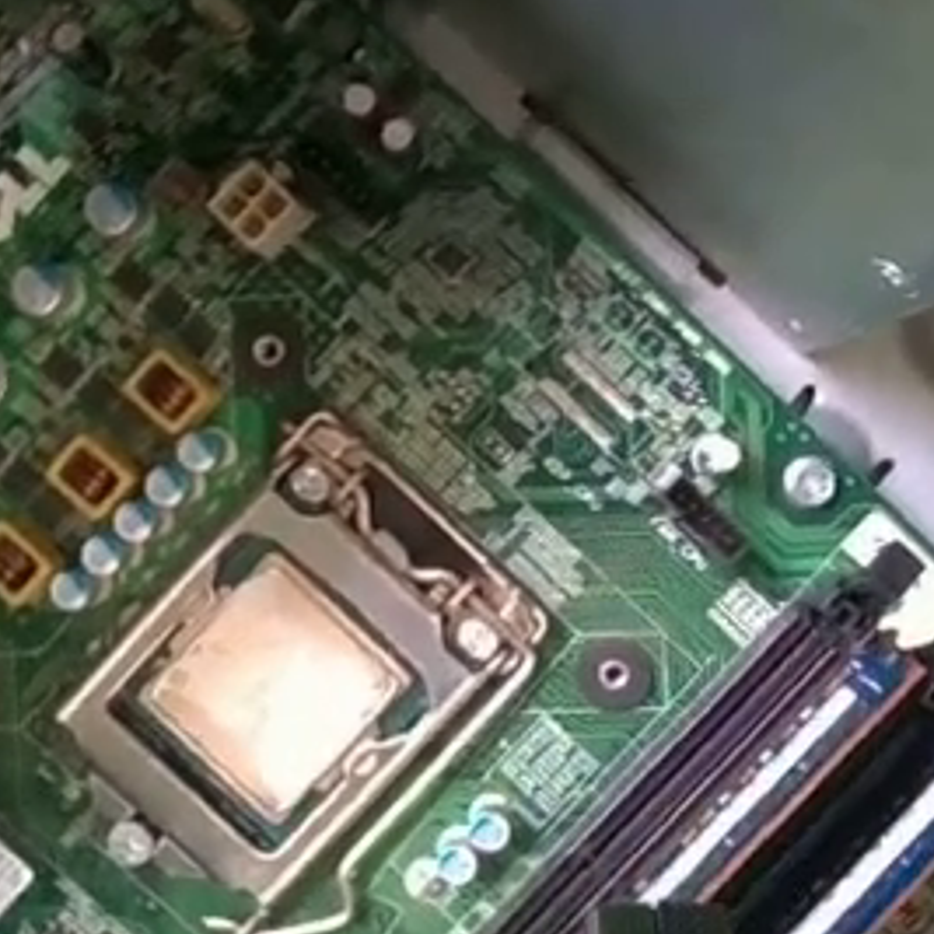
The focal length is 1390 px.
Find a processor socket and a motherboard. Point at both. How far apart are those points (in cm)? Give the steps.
Processor socket: pixel (281, 708), depth ≈ 21.6 cm
Motherboard: pixel (204, 571), depth ≈ 21.7 cm
Offset across the image ≈ 2.5 cm
Depth offset = 21.7 - 21.6 = 0.1 cm
Straight-line distance = √(offset across the image² + depth offset²) = √(2.5² + 0.1²) = 2.5 cm
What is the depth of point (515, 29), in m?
0.204
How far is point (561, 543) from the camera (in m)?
0.221
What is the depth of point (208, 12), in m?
0.216
